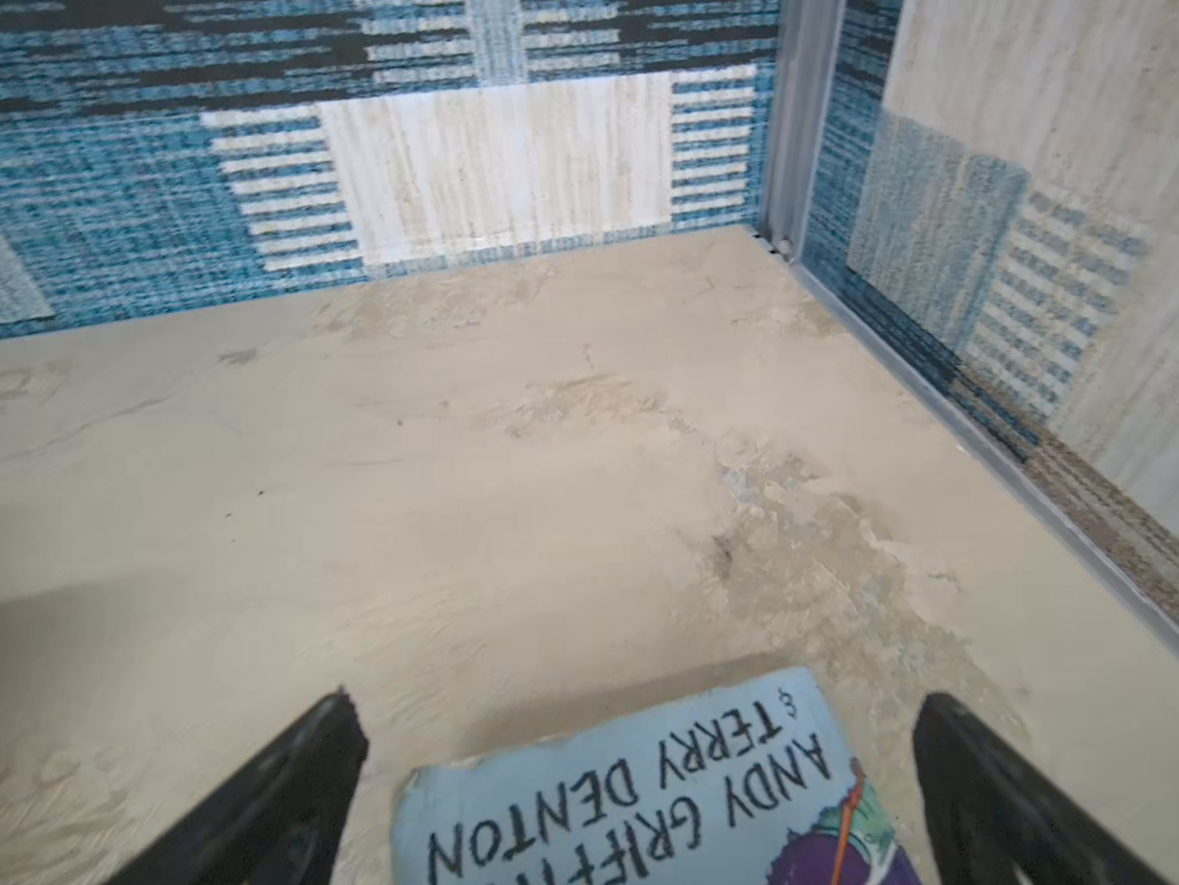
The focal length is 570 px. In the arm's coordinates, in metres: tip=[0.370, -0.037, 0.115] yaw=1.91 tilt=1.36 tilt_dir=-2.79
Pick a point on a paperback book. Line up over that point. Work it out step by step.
Paperback book: at (625, 821)
Going straight down, the gripper lands at: (640, 878)
Offset right in the image ≈ -0.003 m
Offset up in the image ≈ 0.012 m
Image right, in the arm's axes = (cos(yaw), sin(yaw)) = (cos(1.91), sin(1.91)) = (-0.333, 0.943)
Image up, in the arm's axes = (-sin(yaw), cos(yaw)) = (-0.943, -0.333)
Move = offset right × image right + offset up × image up = -0.003 × (-0.333, 0.943) + 0.012 × (-0.943, -0.333) = (-0.010, -0.007) m
New position = tip + move = (0.370, -0.037) + (-0.010, -0.007) = (0.360, -0.044) m
Length of the move = √((-0.010)² + (-0.007)²) = 0.012 m
Already lined up (within 0.02 m)? 0.012 < 0.02, so yes
